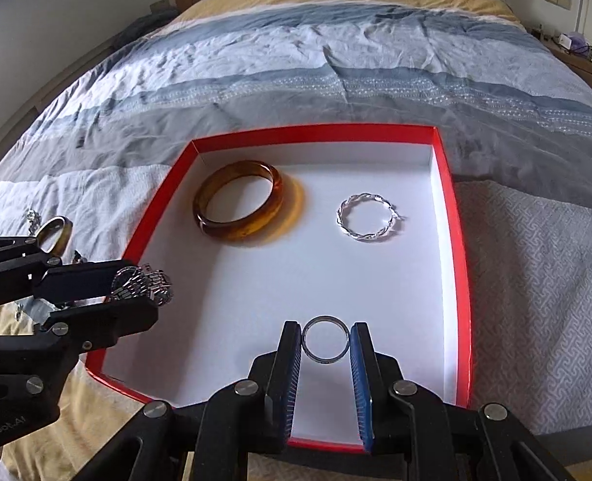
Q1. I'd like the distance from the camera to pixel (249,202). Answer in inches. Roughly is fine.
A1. 9 in

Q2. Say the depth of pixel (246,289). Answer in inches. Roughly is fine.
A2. 7 in

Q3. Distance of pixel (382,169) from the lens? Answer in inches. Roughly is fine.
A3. 9 in

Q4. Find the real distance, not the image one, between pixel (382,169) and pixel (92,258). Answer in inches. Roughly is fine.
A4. 11 in

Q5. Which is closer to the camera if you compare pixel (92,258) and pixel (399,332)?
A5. pixel (399,332)

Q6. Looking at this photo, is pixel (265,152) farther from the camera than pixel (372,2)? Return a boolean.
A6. false

